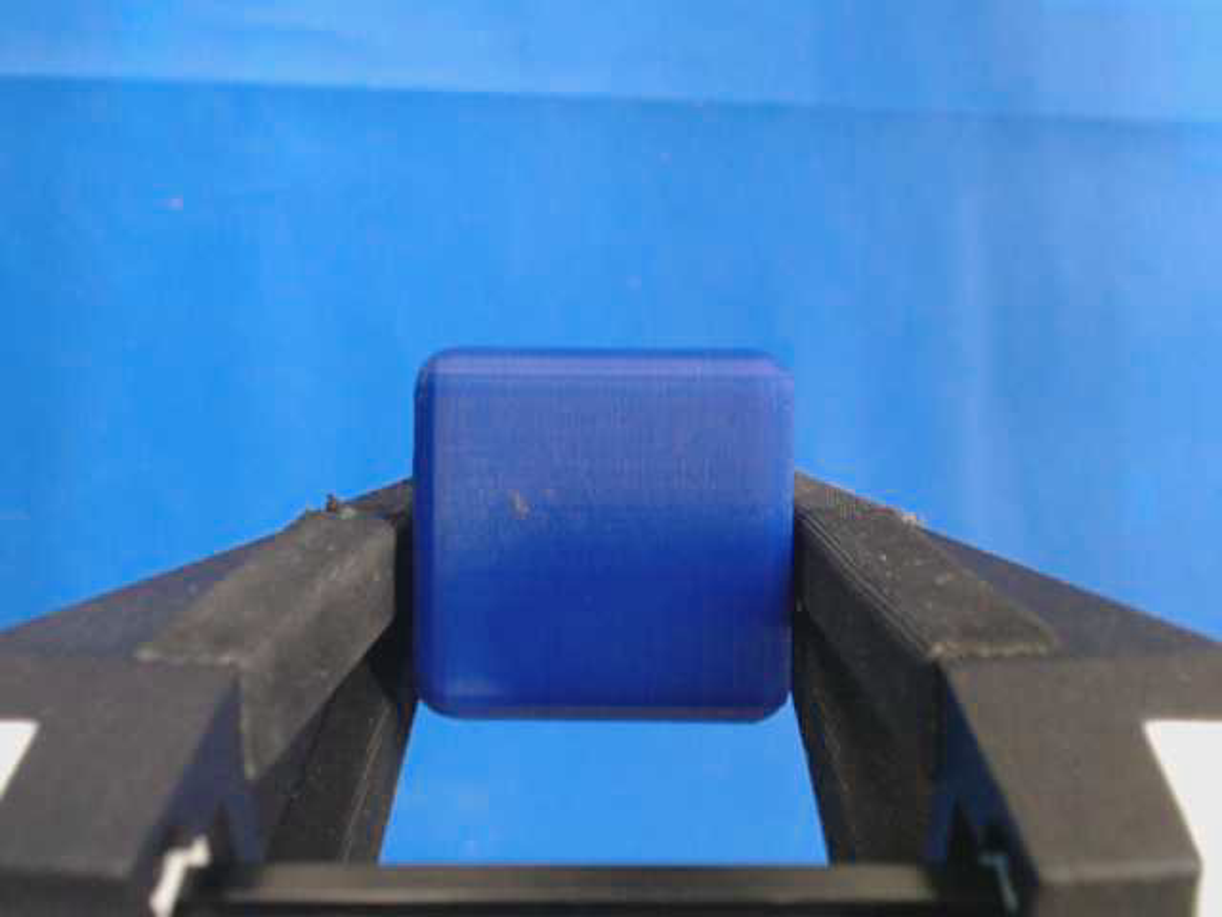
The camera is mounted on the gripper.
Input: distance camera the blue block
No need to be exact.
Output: The camera sees the blue block at a depth of 135 millimeters.
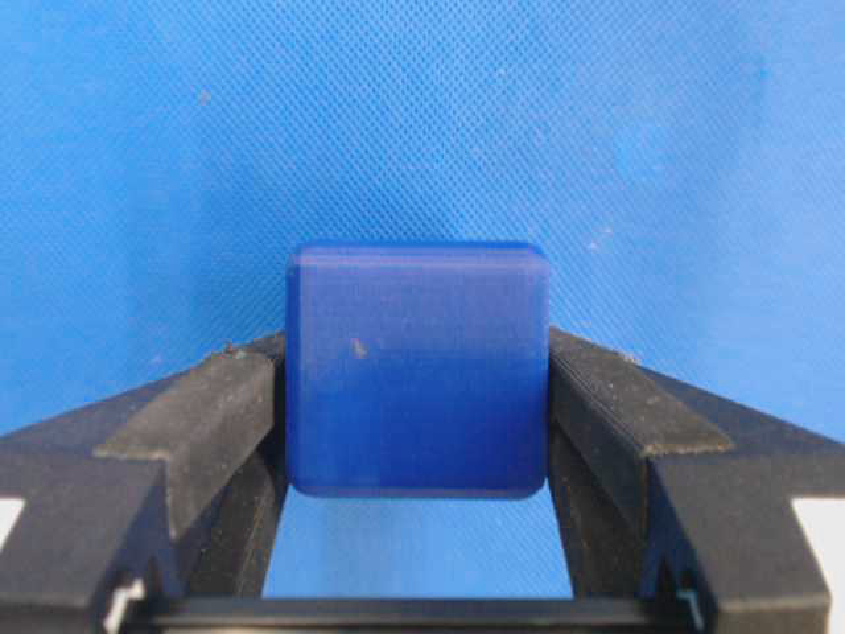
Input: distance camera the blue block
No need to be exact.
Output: The camera sees the blue block at a depth of 131 millimeters.
